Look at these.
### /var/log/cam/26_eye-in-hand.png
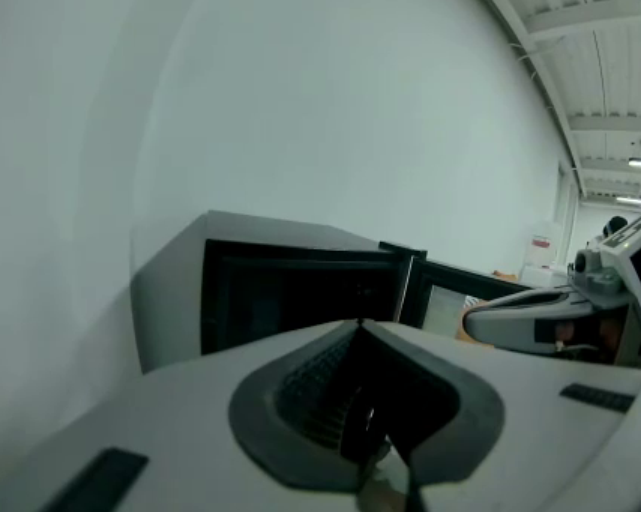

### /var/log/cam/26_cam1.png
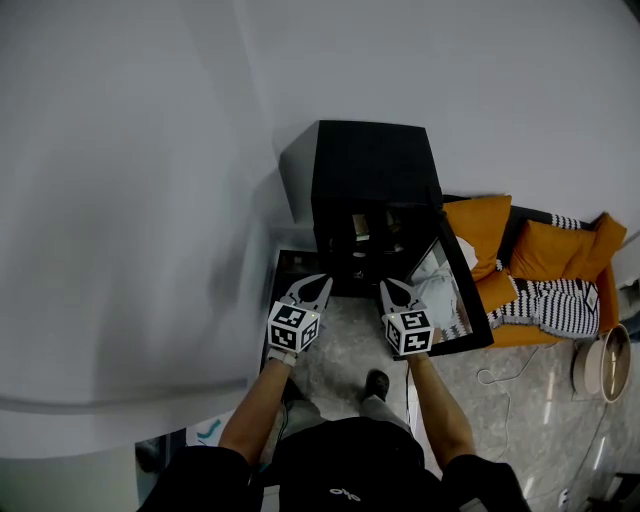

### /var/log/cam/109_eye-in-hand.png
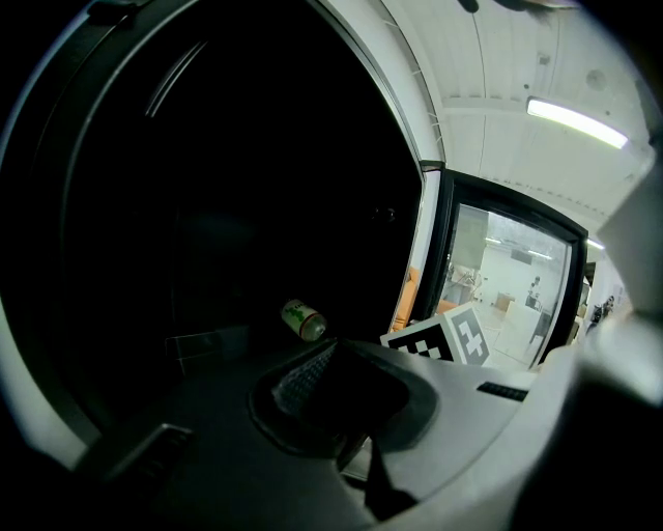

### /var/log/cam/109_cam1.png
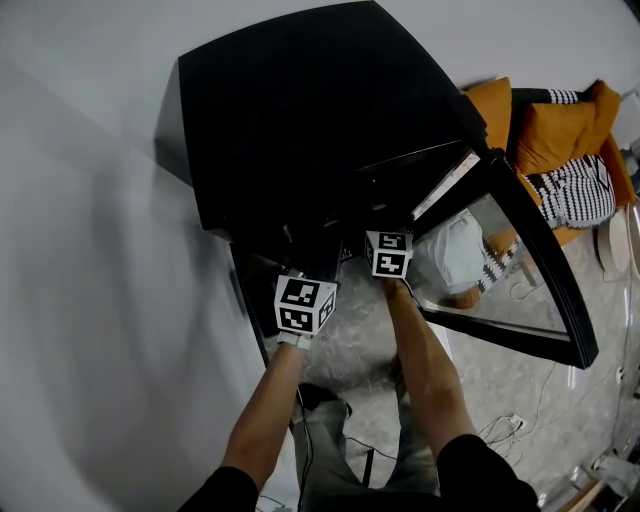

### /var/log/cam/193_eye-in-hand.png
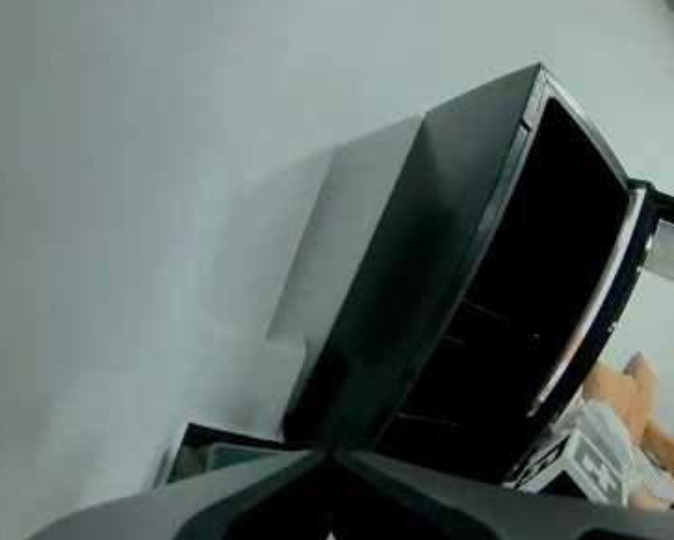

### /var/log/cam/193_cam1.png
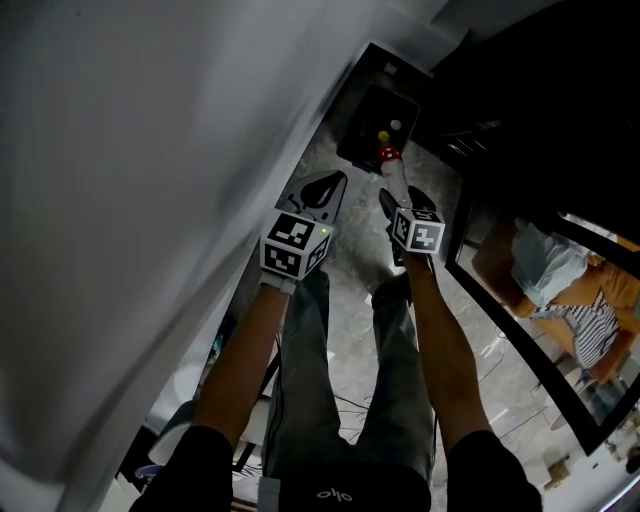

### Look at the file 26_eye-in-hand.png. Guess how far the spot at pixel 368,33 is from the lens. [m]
about 0.566 m

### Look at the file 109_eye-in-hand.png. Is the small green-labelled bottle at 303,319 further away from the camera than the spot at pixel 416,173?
yes

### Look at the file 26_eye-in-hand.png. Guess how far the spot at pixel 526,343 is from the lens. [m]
about 0.132 m

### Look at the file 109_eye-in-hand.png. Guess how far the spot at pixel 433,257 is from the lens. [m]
about 0.230 m

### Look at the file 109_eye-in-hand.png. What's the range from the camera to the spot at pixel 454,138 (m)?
about 1.616 m

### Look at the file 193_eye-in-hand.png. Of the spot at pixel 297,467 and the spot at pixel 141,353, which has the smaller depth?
the spot at pixel 297,467

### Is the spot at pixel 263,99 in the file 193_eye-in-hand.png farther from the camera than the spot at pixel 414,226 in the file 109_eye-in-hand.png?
yes

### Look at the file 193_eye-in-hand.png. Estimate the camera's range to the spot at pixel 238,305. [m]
about 0.601 m

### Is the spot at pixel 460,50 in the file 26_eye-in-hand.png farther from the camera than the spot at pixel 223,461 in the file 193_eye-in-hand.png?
yes

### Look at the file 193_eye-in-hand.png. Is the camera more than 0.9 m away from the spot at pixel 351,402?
no

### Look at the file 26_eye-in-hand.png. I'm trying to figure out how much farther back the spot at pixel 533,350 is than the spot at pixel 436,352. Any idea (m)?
about 0.055 m

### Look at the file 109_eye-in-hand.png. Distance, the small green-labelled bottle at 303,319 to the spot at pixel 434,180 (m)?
about 0.362 m

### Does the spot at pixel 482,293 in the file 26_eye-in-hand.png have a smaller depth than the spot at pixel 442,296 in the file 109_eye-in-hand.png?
no

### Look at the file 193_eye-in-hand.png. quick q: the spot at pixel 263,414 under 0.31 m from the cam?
no

